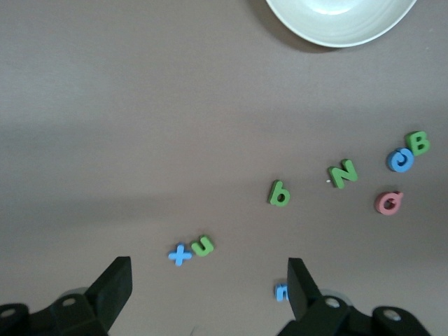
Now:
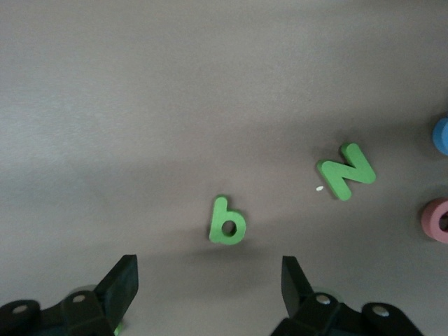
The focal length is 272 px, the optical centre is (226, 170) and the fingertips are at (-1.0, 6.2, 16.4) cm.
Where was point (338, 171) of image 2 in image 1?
[339, 173]
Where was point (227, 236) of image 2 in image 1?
[279, 201]
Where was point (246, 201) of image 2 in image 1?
[290, 185]
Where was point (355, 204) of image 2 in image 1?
[345, 191]
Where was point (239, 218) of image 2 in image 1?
[286, 193]
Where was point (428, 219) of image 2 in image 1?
[379, 202]
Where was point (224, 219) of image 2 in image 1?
[279, 193]
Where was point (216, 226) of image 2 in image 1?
[275, 196]
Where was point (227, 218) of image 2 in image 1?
[281, 192]
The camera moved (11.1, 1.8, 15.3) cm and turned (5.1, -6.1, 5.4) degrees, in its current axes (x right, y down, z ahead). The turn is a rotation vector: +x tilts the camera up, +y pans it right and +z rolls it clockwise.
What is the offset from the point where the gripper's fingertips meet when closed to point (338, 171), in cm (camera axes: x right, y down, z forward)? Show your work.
Same point in image 1: (339, 173)
Lens distortion: small
Corrected for the turn = (339, 173) rotated by (-5.1, 6.1, -5.4) degrees = (376, 185)
Disparity in x = 376 − 338 = 38 px
Pixels from centre = 376 − 226 = 150 px
Depth = (focal length × move right − pixels from centre × move ahead) / disparity = (272 × 11.1 − 150 × 15.3) / 38 = (3019.2 − 2295) / 38 = 724.2 / 38 = 19.1 cm
Right of the camera = (x − centre x) × depth / focal length = (338 − 226) × 19.1 / 272 = 7.9 cm
Down from the camera = (y − centre y) × depth / focal length = (171 − 170) × 19.1 / 272 = 0.1 cm
Offset = (right, down, depth) − fingertips = (7.9, 0.1, 19.1) − (-1.0, 6.2, 16.4) = (8.9, -6.1, 2.7) cm
Between the fingers? no
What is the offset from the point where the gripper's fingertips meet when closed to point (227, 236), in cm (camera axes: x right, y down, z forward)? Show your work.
Same point in image 1: (279, 201)
Lens distortion: small
Corrected for the turn = (279, 201) rotated by (-5.1, 6.1, -5.4) degrees = (315, 220)
Disparity in x = 315 − 227 = 88 px
Pixels from centre = 315 − 226 = 89 px
Depth = (focal length × move right − pixels from centre × move ahead) / disparity = (272 × 11.1 − 89 × 15.3) / 88 = (3019.2 − 1361.7) / 88 = 1657.5 / 88 = 18.8 cm
Right of the camera = (x − centre x) × depth / focal length = (227 − 226) × 18.8 / 272 = 0.1 cm
Down from the camera = (y − centre y) × depth / focal length = (236 − 170) × 18.8 / 272 = 4.6 cm
Offset = (right, down, depth) − fingertips = (0.1, 4.6, 18.8) − (-1.0, 6.2, 16.4) = (1.1, -1.6, 2.4) cm
Between the fingers? no
